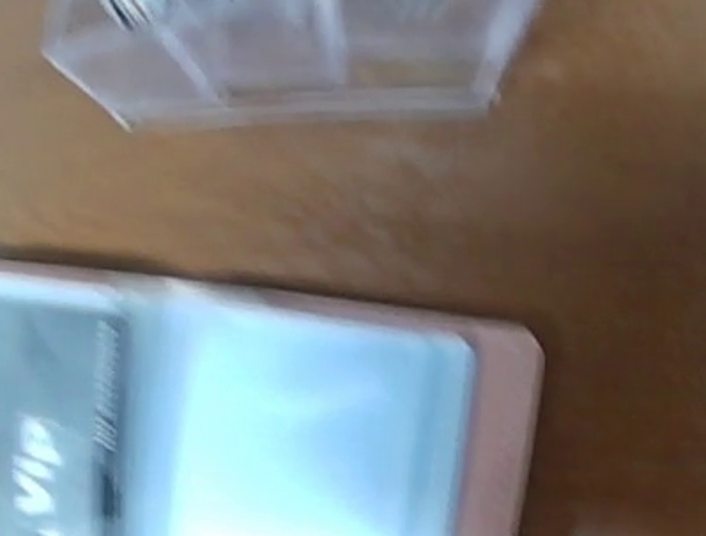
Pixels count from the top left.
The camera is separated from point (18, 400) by 7 inches.
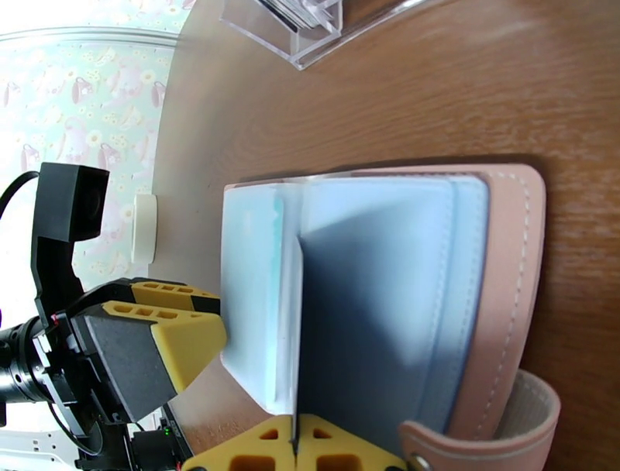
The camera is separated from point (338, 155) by 4 inches.
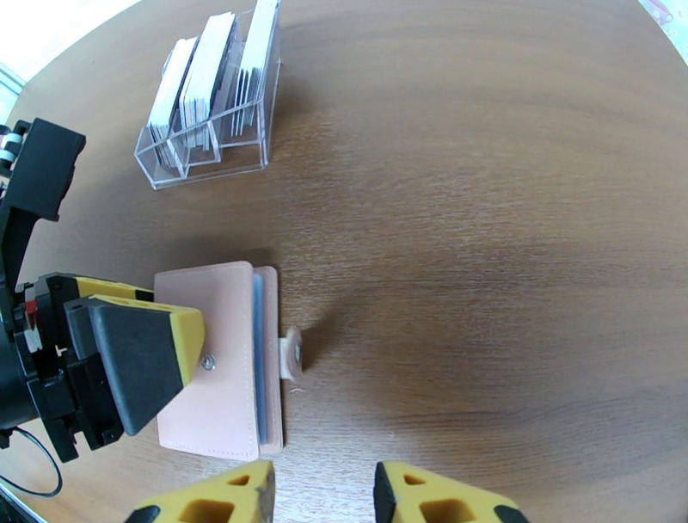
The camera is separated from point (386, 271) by 8 inches.
